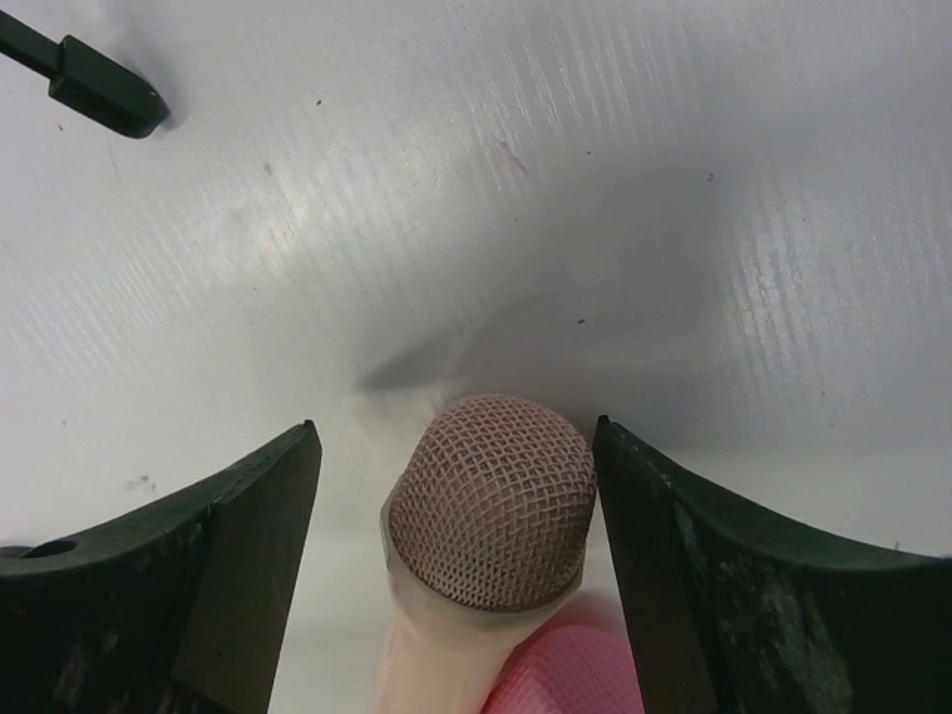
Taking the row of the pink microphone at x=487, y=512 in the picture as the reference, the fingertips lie above it.
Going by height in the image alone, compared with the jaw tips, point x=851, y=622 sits lower.
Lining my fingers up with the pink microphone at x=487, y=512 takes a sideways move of 0.7cm right.
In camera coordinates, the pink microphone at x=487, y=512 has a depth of 11.4cm.
